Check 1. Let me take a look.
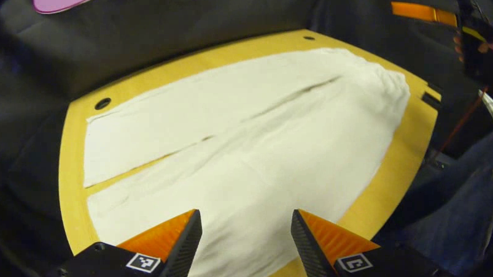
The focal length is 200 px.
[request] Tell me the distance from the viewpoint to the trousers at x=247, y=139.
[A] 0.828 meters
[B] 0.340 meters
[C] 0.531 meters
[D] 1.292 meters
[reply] B
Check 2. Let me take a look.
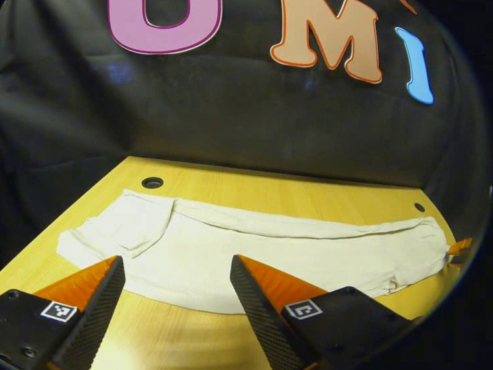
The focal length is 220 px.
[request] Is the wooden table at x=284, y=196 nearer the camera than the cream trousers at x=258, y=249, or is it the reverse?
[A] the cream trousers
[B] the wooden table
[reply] A
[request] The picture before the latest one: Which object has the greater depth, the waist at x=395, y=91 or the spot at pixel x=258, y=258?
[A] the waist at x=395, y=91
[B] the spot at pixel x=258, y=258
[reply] A
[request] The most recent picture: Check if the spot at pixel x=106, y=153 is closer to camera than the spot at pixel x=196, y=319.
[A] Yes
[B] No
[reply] B
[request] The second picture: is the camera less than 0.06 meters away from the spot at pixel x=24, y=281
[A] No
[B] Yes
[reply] A
